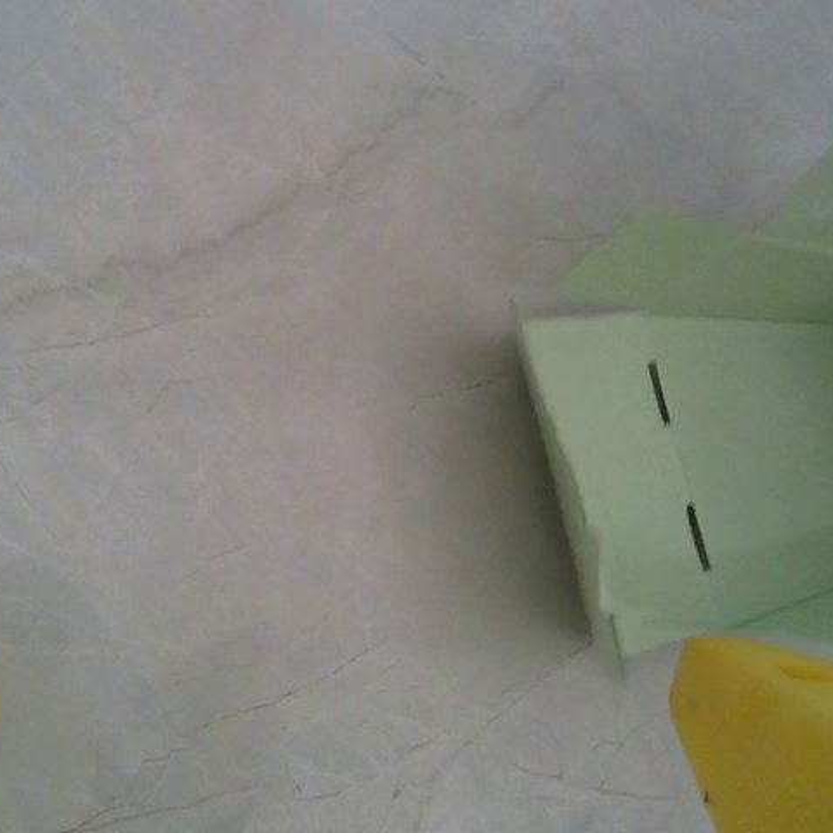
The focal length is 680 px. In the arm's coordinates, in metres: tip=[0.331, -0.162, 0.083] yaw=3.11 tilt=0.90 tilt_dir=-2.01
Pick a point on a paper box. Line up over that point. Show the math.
Paper box: at (714, 417)
Spot straight below the gripper: (198, 672)
Gap right in the picture ≈ 0.166 m
Gap up in the picture ≈ 0.078 m
Picture right, in the arm's axes = (cos(yaw), sin(yaw)) = (cos(3.11), sin(3.11)) = (-1.000, 0.032)
Picture up, in the arm's axes = (-sin(yaw), cos(yaw)) = (-0.032, -1.000)
Move = gap right · picture right + gap up · picture up = 0.166 · (-1.000, 0.032) + 0.078 · (-0.032, -1.000) = (-0.168, -0.073) m
Target = tip + move = (0.331, -0.162) + (-0.168, -0.073) = (0.163, -0.235) m
Length of the move = √((-0.168)² + (-0.073)²) = 0.183 m
Lined up before the move (within 0.02 m)? 0.183 ≥ 0.02, so no
